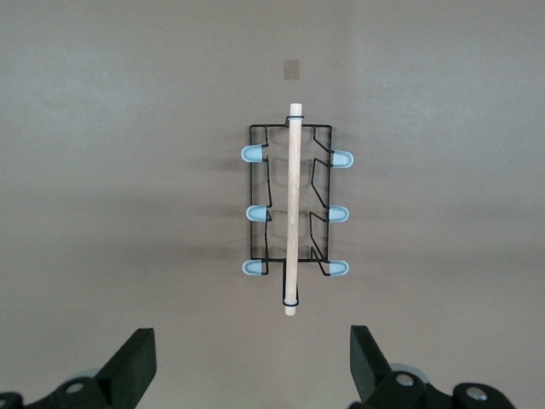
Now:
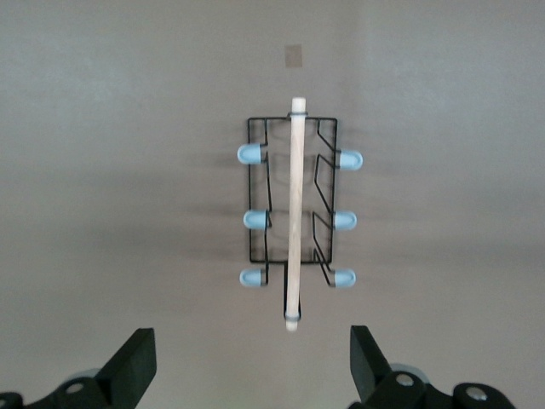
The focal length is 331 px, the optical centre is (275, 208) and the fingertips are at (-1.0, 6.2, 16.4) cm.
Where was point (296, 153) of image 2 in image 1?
[294, 151]
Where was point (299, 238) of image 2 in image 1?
[296, 230]
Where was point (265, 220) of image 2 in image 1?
[265, 215]
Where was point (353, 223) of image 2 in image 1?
[346, 216]
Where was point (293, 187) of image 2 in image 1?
[291, 182]
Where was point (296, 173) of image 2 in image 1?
[294, 169]
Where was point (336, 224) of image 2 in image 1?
[331, 217]
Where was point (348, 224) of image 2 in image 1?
[342, 217]
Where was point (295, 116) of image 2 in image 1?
[293, 119]
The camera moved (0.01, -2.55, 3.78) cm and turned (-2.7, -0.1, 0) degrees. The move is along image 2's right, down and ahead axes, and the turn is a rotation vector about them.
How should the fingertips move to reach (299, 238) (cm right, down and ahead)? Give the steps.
In image 1: (296, 230)
Lens distortion: small
With the camera's turn undone = (296, 230) rotated by (2.7, 0.1, 0) degrees = (297, 214)
Disparity in y = 214 − 238 = -24 px
Pixels from centre = 214 − 208 = 6 px
Depth = (focal length × move down − pixels from centre × move ahead) / disparity = (331 × (-2.55) − 6 × 3.78) / (-24) = (-844.05 − 22.68) / (-24) = -866.73 / (-24) = 36.1 cm
Right of the camera = (x − centre x) × depth / focal length = (299 − 275) × 36.1 / 331 = 2.6 cm
Down from the camera = (y − centre y) × depth / focal length = (238 − 208) × 36.1 / 331 = 3.3 cm
Offset = (right, down, depth) − fingertips = (2.6, 3.3, 36.1) − (-1.0, 6.2, 16.4) = (3.6, -2.9, 19.7) cm
Between the fingers? no
